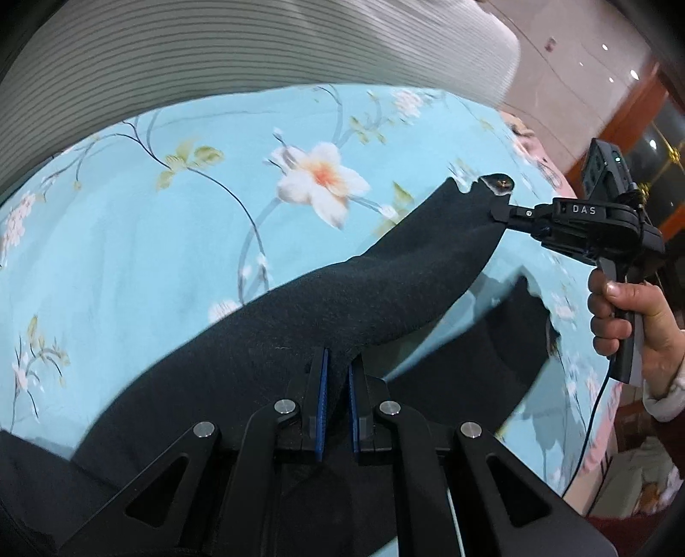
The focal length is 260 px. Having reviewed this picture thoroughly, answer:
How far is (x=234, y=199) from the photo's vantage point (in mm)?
242

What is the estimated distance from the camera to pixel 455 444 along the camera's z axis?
0.063 m

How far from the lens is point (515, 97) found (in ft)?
3.360

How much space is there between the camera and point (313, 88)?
12.32 inches

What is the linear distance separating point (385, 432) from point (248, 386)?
0.087 metres

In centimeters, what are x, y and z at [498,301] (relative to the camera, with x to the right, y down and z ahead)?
(19.9, 1.9, 28.4)

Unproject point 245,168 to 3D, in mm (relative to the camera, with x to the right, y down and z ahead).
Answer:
(-100, -128, 253)

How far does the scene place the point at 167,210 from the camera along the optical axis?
0.211 m

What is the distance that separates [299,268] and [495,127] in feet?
2.070

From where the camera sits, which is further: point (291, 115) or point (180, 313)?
point (291, 115)

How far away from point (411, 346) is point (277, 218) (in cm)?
17.9

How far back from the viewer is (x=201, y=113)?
0.776 ft

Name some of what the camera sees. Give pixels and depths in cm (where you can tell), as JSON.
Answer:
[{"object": "light blue flowered bedsheet", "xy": [141, 223], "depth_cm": 19.8}, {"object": "pants", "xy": [510, 338], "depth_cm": 26.3}, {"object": "metal button", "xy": [501, 183]}, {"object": "cable", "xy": [589, 430]}]

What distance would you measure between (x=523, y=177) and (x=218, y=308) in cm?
63.6

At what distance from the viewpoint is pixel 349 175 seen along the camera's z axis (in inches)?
12.02

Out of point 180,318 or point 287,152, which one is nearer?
point 180,318

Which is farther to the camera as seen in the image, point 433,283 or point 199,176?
point 199,176

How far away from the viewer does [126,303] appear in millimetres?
179
